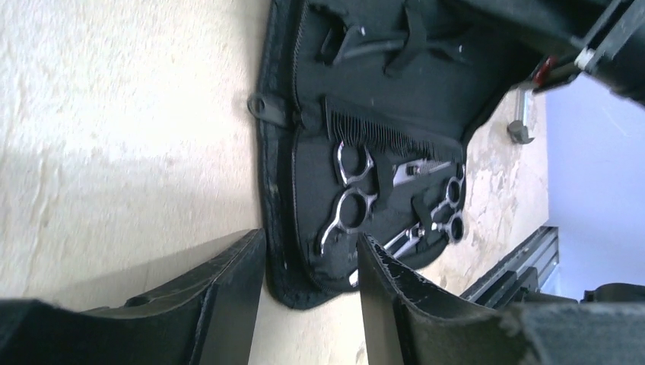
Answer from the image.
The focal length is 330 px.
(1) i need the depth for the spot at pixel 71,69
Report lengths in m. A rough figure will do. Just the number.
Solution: 0.10
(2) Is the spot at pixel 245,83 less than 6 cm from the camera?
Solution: no
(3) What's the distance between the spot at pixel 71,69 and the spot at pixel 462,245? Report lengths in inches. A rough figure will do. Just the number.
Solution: 13
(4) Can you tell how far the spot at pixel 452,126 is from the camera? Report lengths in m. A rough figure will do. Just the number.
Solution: 0.26
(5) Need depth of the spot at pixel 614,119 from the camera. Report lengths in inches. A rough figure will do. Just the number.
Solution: 22
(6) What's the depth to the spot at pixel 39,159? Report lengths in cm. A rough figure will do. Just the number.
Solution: 10
